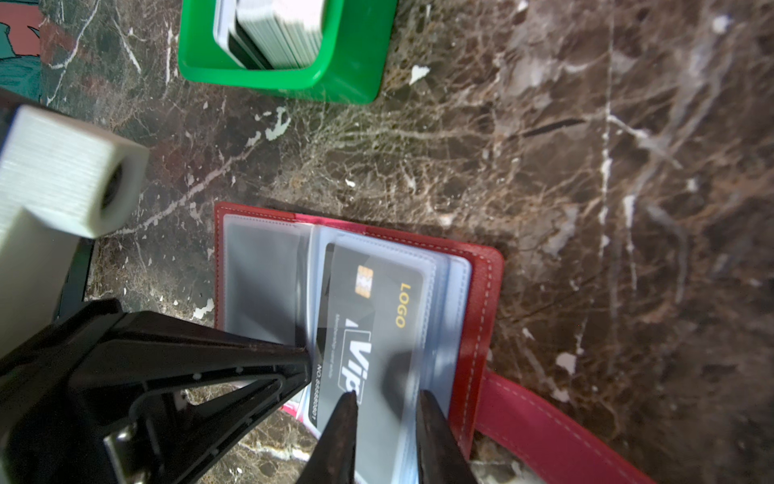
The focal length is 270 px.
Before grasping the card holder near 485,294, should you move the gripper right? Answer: Yes.
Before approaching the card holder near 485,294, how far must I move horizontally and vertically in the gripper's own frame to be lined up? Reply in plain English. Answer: To line the gripper up with the card holder near 485,294 in its own frame, it should move 36 mm to the right and 33 mm up.
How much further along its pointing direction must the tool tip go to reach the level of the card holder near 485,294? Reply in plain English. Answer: Measured along the approach axis, the fingertips are short of the card holder near 485,294 by 15 mm.
